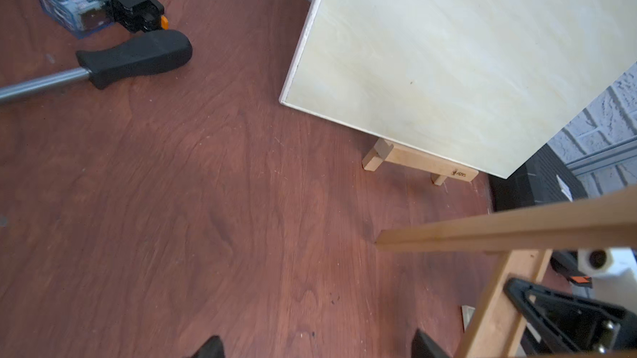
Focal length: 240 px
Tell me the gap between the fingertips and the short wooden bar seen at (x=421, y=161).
0.274 m

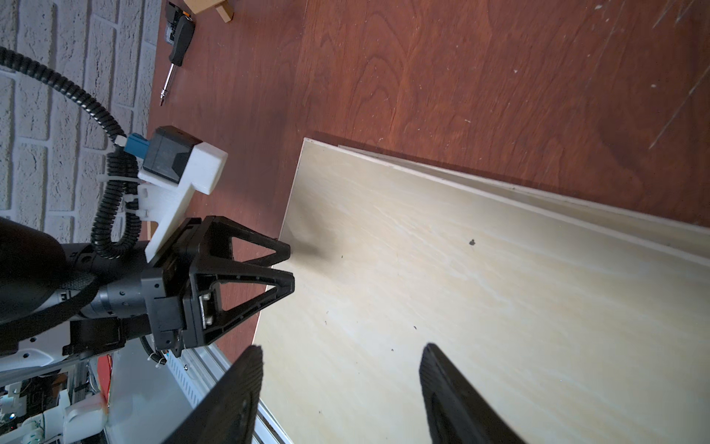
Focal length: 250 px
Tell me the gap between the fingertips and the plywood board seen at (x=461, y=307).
0.128 m

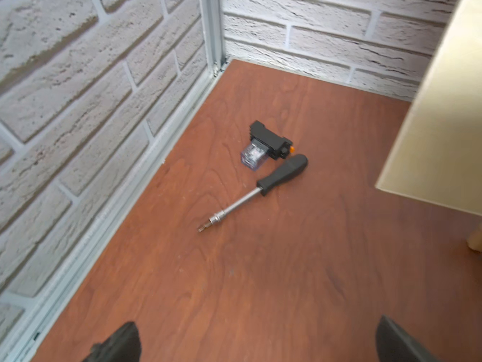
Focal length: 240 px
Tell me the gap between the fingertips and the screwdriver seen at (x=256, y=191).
0.250 m

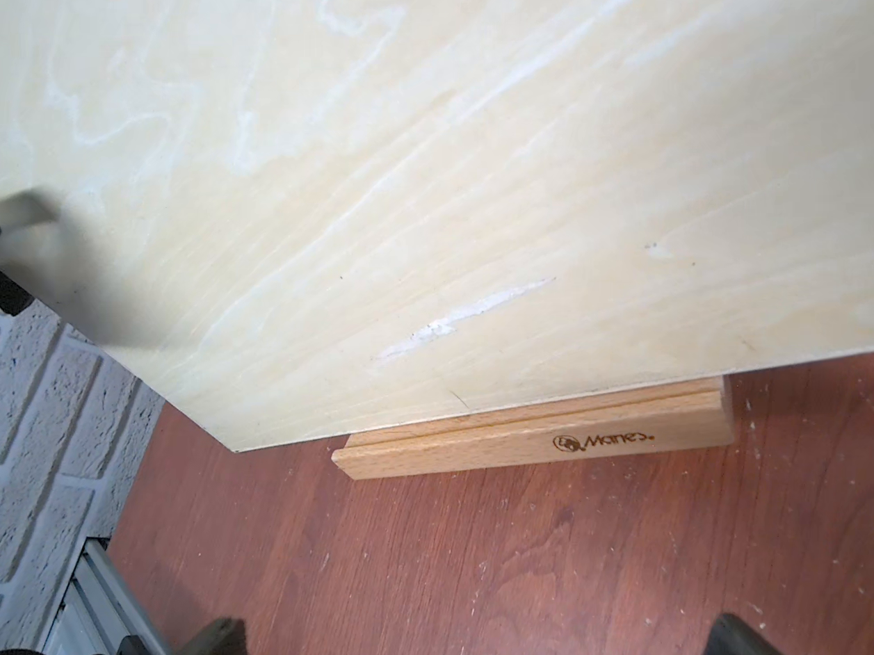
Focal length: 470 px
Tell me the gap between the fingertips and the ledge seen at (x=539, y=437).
0.121 m

